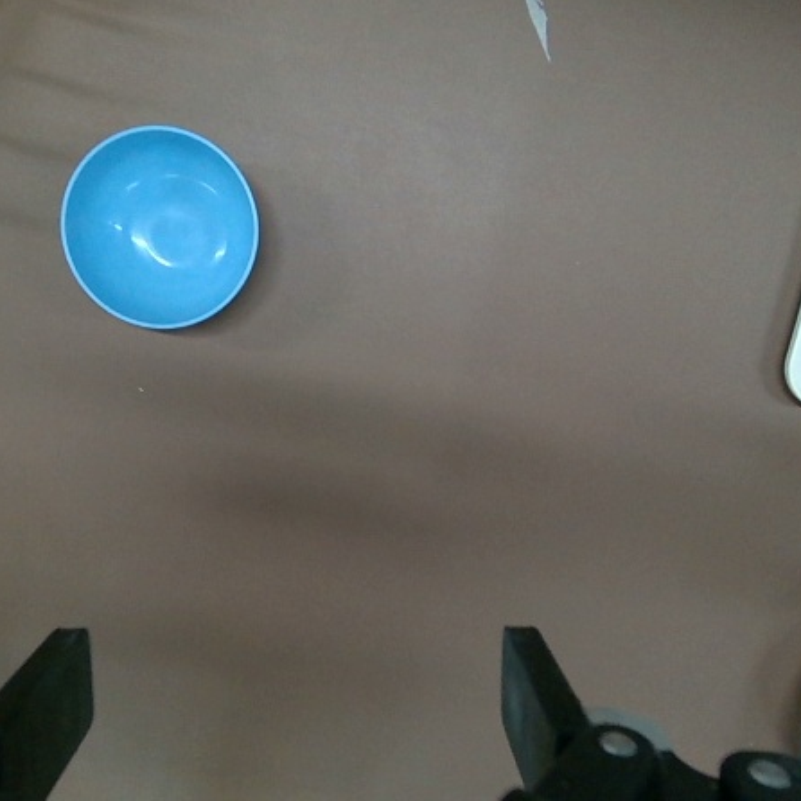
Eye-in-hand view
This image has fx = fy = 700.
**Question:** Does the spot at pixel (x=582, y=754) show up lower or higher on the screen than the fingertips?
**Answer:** Lower.

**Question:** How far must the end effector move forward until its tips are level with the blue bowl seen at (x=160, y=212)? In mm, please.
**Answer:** About 353mm.

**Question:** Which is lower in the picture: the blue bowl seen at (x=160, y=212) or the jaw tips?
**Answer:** The jaw tips.

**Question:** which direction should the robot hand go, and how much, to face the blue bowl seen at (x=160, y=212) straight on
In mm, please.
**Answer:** 122mm left and 151mm up.

